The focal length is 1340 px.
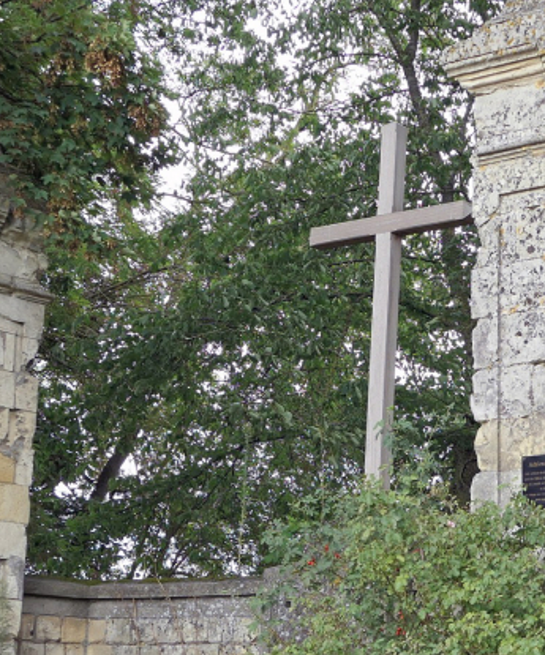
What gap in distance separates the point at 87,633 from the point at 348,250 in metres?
5.56

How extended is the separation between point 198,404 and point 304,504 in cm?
701

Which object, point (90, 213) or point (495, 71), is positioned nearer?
point (495, 71)

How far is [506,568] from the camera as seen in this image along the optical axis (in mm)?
5222

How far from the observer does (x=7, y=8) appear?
11.0m

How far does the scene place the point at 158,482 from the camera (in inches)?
506

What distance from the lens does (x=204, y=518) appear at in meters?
12.9

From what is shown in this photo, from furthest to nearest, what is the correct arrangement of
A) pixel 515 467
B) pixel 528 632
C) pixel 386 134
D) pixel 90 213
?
pixel 90 213 > pixel 386 134 > pixel 515 467 > pixel 528 632

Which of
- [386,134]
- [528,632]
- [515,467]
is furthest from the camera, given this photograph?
[386,134]

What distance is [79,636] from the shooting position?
334 inches

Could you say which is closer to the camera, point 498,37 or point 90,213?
point 498,37

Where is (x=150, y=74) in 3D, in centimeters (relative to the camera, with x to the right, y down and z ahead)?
(-82, -170, 899)

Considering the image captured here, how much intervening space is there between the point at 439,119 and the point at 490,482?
6645 millimetres

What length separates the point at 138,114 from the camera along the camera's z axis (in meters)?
8.71

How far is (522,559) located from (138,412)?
7.35 m

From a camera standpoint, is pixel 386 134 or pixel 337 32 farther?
pixel 337 32

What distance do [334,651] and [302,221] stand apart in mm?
6895

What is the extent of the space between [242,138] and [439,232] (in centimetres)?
238

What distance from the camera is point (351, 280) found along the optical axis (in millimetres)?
13016

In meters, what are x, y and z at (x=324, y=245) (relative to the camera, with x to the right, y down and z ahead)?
(0.30, -0.48, 7.82)

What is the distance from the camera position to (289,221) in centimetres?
1201

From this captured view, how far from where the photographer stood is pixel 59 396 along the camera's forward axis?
13.4 metres

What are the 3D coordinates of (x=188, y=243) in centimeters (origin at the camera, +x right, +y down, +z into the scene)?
(-88, -87, 1395)
